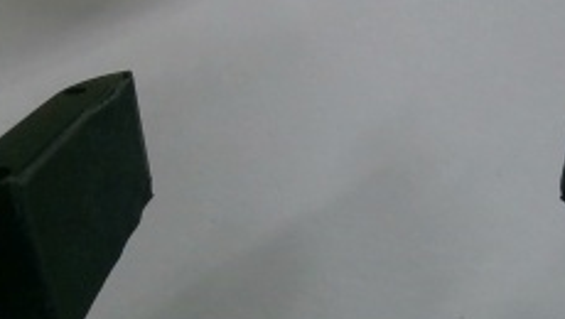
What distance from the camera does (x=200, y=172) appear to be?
0.513 feet

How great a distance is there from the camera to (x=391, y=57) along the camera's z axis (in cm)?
18.5

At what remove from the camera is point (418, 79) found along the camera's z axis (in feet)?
0.593

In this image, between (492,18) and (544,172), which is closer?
(544,172)

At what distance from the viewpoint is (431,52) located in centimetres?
18.7

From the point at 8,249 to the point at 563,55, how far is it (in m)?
0.192

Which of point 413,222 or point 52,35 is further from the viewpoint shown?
point 52,35

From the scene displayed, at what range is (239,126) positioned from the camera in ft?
0.544

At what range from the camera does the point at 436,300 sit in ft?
0.462

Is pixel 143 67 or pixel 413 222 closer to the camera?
pixel 413 222

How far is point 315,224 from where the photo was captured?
150mm

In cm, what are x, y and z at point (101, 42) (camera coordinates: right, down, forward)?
(-5.9, -3.8, 17.9)

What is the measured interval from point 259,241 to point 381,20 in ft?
0.320

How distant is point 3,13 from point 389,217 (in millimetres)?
142

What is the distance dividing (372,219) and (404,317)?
0.094 feet

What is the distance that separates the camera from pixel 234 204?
152 millimetres

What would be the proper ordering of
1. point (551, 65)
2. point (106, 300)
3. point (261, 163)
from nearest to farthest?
point (106, 300)
point (261, 163)
point (551, 65)

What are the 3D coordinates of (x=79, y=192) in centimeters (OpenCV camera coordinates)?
(-2.9, 0.5, 8.0)

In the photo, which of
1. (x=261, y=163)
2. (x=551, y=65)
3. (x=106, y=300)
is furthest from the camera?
(x=551, y=65)

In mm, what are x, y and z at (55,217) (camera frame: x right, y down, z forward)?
(-30, 8, 75)

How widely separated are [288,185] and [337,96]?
37 millimetres

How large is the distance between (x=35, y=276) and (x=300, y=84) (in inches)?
4.64

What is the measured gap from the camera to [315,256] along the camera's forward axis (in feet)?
0.477
